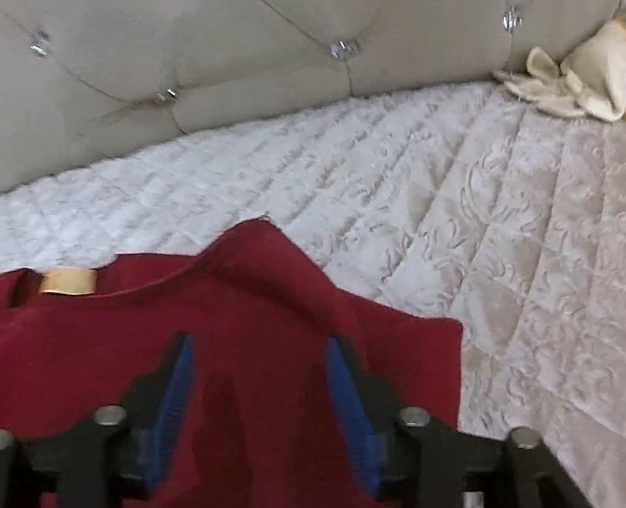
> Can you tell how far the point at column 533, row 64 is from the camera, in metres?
0.271 metres.
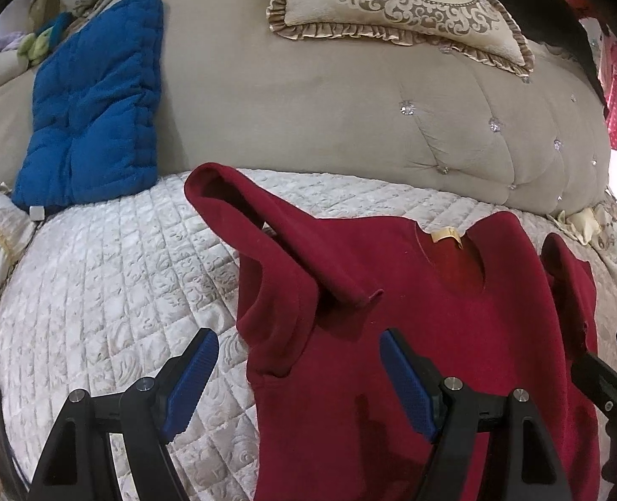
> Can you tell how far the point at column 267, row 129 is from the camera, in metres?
0.408 metres.
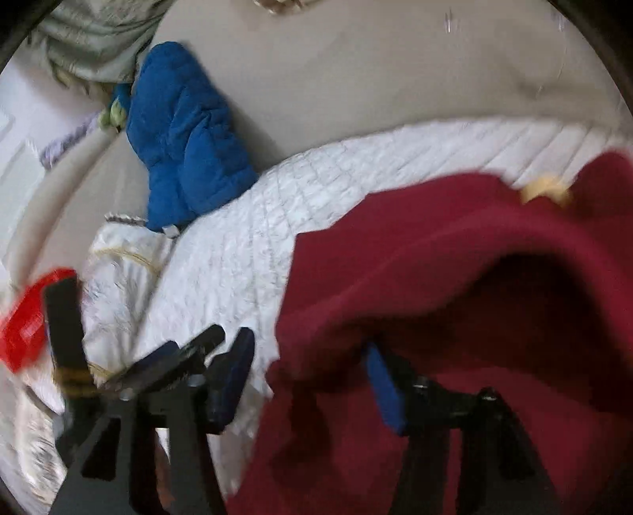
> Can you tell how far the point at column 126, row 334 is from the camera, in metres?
0.464 metres.
